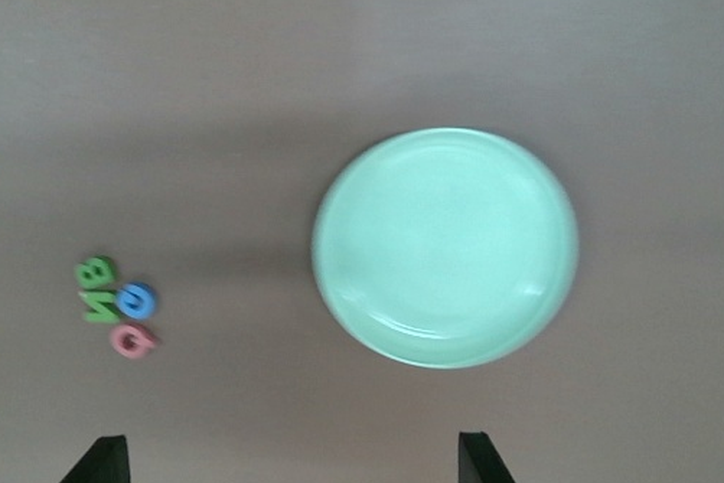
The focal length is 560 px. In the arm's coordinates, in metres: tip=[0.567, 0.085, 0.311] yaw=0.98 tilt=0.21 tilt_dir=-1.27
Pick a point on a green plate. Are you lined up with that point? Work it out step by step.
Green plate: at (444, 244)
Where the gripper would land: (362, 212)
Offset right in the image ≈ 0.067 m
Offset up in the image ≈ -0.026 m
Image right, in the arm's axes = (cos(yaw), sin(yaw)) = (cos(0.98), sin(0.98)) = (0.557, 0.830)
Image up, in the arm's axes = (-sin(yaw), cos(yaw)) = (-0.830, 0.557)
Move = offset right × image right + offset up × image up = 0.067 × (0.557, 0.830) + (-0.026) × (-0.830, 0.557) = (0.059, 0.041) m
Goal = tip + move = (0.567, 0.085) + (0.059, 0.041) = (0.626, 0.126) m
Distance to move = √(0.059² + 0.041²) = 0.072 m
Lined up (within 0.02 m)? 0.072 ≥ 0.02, so no
